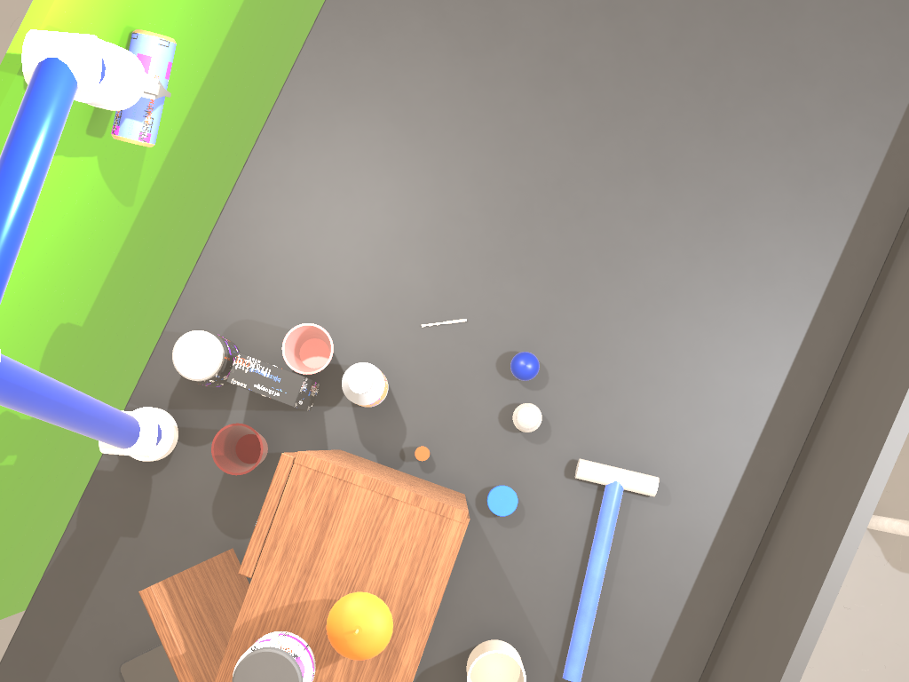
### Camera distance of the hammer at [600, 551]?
~5.4 ft

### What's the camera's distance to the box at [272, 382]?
~5.0 ft

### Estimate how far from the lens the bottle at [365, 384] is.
~5.1 ft

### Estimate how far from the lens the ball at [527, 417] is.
~5.4 ft

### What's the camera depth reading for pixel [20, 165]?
~3.6 ft

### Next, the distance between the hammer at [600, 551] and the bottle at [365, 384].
~1.3 ft

